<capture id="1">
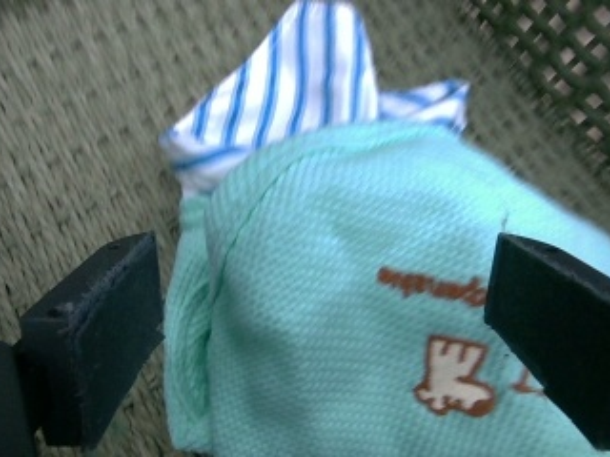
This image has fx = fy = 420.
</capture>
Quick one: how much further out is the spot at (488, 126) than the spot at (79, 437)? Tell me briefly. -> The gap is 128 millimeters.
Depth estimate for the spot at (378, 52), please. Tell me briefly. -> About 198 millimeters from the camera.
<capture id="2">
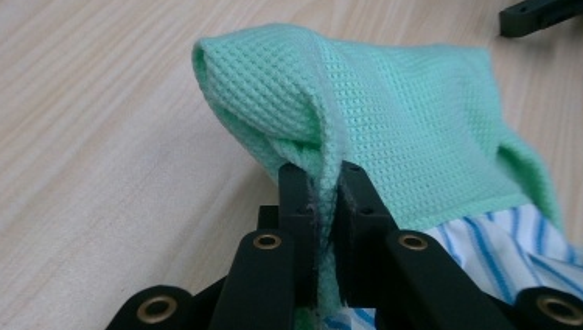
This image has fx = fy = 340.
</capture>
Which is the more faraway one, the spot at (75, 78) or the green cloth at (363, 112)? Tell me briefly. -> The spot at (75, 78) is farther.
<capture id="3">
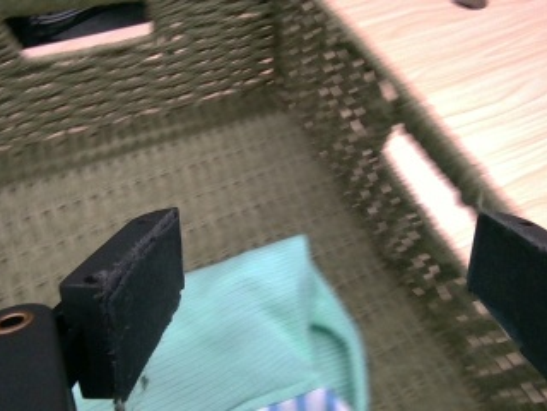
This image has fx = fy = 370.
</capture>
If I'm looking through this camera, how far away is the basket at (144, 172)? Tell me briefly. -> I'd say 281 millimeters.
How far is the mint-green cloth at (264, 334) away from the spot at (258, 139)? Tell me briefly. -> I'd say 161 millimeters.
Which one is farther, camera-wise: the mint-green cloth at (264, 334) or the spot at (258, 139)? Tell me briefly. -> It's the spot at (258, 139).
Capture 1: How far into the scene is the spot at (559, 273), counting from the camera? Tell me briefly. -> 77 millimeters, roughly.
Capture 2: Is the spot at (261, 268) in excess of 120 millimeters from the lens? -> no
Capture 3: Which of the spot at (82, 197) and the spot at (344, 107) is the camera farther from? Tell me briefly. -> The spot at (82, 197).
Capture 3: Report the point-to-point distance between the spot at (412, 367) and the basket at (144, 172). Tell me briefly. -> roughly 225 millimeters
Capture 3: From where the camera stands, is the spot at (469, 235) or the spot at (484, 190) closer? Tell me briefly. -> The spot at (484, 190), I think.
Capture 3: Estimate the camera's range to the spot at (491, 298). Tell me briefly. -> About 85 millimeters.
